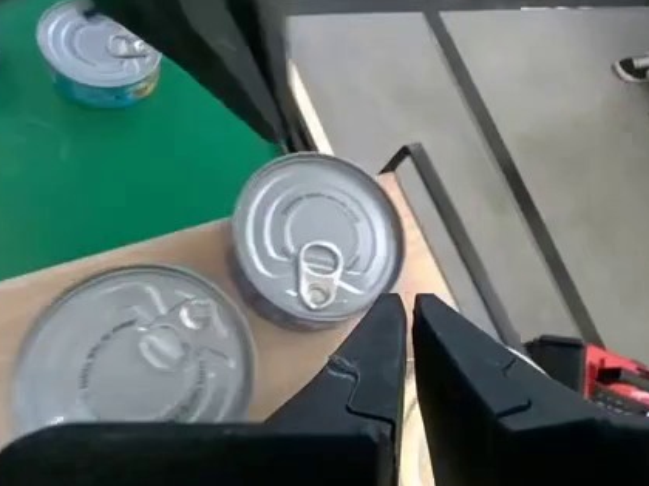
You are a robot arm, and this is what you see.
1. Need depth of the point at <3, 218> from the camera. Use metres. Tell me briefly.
The distance between the lens and the point at <3, 218> is 0.372 metres.
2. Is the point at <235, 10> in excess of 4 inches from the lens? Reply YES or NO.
YES
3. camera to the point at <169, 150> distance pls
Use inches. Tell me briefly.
The estimated depth of the point at <169, 150> from the camera is 16.8 inches.
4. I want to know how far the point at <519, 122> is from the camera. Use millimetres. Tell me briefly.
From the lens, the point at <519, 122> is about 1776 millimetres away.
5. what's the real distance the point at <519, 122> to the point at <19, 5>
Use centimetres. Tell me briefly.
From the point at <519, 122> to the point at <19, 5> it is 167.5 centimetres.
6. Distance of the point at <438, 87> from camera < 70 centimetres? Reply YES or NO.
NO
